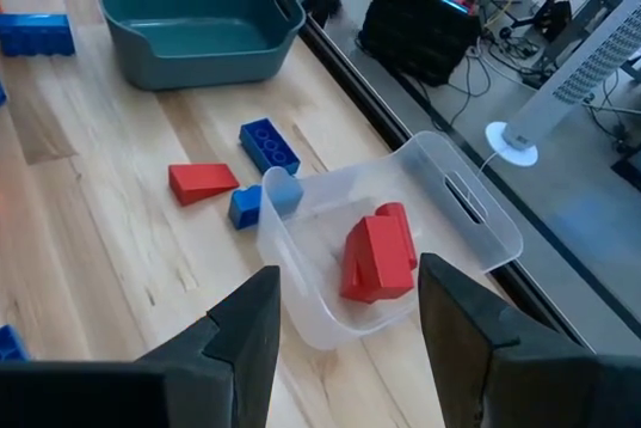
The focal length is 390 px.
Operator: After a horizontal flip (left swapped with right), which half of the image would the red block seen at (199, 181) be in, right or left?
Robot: right
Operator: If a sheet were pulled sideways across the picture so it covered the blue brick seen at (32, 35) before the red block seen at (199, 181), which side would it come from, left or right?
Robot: left
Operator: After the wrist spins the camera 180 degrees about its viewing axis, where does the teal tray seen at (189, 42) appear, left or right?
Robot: right
